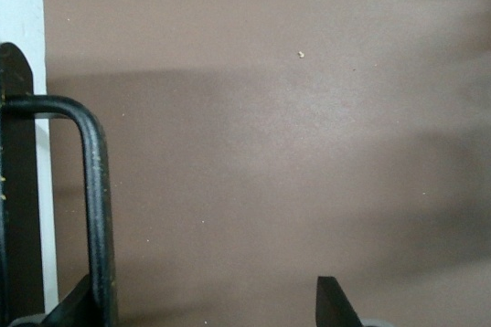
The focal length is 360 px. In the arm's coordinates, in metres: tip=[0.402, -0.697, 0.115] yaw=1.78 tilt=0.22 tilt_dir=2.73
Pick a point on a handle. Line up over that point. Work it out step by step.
Handle: pixel (97, 214)
Where the gripper would land: (203, 254)
Error right in the image ≈ -0.044 m
Error up in the image ≈ 0.041 m
Image right, in the arm's axes = (cos(yaw), sin(yaw)) = (cos(1.78), sin(1.78)) = (-0.208, 0.978)
Image up, in the arm's axes = (-sin(yaw), cos(yaw)) = (-0.978, -0.208)
Move = error right × image right + error up × image up = -0.044 × (-0.208, 0.978) + 0.041 × (-0.978, -0.208) = (-0.031, -0.052) m
Target = tip + move = (0.402, -0.697) + (-0.031, -0.052) = (0.371, -0.749) m
Distance to move = √((-0.031)² + (-0.052)²) = 0.061 m
Already lined up (within 0.02 m)? 0.061 ≥ 0.02, so no
